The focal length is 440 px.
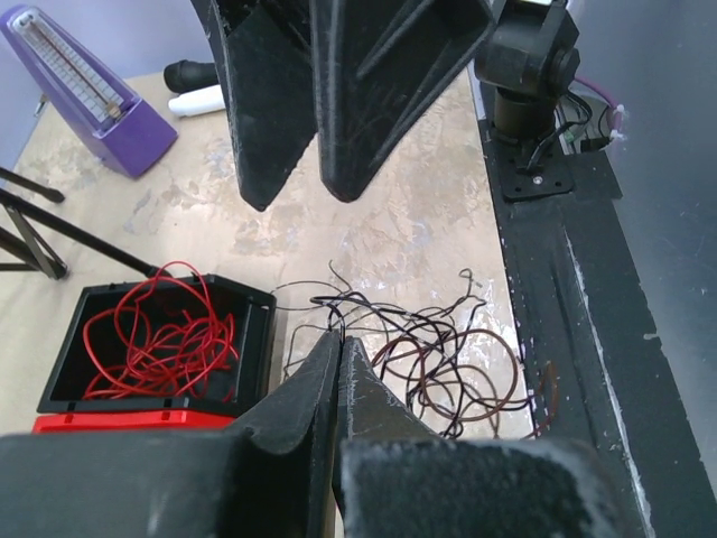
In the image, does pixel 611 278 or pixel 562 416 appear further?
pixel 611 278

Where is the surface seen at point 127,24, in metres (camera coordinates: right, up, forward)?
(-0.377, 0.393, 0.682)

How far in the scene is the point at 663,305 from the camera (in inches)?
14.60

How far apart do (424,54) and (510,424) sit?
1.002 ft

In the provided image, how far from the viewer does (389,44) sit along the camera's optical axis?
13.6 cm

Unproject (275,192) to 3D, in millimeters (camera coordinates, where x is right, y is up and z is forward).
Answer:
(-39, 34, 187)

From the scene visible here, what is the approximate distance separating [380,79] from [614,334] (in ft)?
1.083

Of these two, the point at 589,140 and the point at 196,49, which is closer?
the point at 589,140

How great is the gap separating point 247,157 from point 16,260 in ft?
1.893

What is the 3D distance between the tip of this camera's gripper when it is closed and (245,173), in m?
0.082

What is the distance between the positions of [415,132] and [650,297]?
0.315m

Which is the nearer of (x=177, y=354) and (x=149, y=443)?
(x=149, y=443)

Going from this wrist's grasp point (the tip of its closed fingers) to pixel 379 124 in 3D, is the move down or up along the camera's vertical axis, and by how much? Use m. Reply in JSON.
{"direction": "up", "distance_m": 0.071}

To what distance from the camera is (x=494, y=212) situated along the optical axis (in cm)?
46.1

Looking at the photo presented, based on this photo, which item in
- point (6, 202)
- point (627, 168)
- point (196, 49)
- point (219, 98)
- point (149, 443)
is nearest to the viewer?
point (149, 443)

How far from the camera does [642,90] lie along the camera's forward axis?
49.0cm

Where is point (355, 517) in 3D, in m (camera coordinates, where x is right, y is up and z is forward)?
(-0.001, -0.017, 0.030)

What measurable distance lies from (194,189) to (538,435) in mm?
486

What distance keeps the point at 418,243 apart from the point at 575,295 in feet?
0.520

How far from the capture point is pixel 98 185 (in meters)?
0.612

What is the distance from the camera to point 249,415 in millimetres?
82

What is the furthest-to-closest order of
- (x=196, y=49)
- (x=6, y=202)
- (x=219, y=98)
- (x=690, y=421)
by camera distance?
(x=196, y=49), (x=219, y=98), (x=6, y=202), (x=690, y=421)

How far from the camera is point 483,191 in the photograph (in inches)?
18.77

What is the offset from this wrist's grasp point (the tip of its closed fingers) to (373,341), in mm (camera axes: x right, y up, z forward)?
(16, -41, 269)

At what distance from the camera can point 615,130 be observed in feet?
1.537

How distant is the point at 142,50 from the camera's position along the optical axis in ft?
2.364

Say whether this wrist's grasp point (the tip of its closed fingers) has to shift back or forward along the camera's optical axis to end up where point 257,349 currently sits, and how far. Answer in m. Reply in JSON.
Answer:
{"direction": "forward", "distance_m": 0.249}
